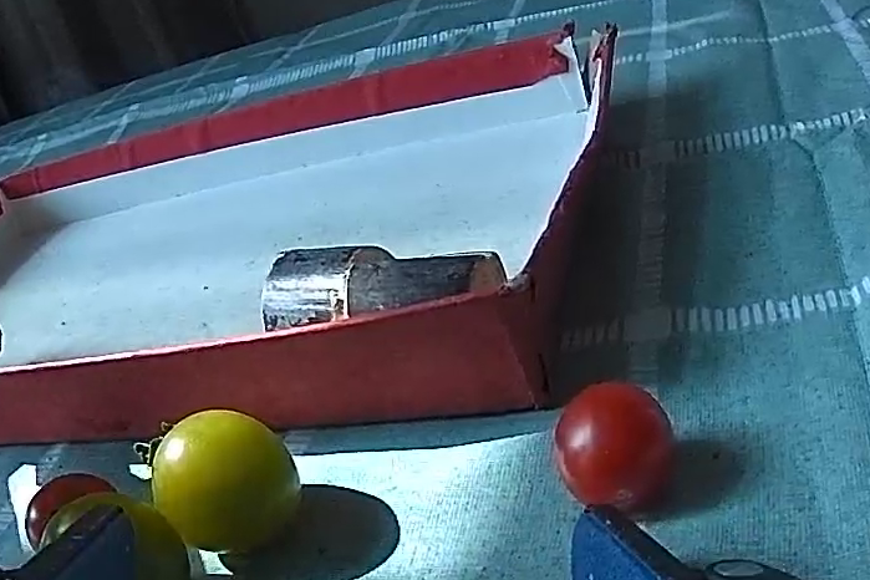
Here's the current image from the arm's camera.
The small red tomato at <610, 443> is at a depth of 178 mm.
The estimated distance from the small red tomato at <610, 443> to the green tomato at <223, 471> is 83 mm.
The physical width of the green tomato at <223, 471> comes out to 31 mm.
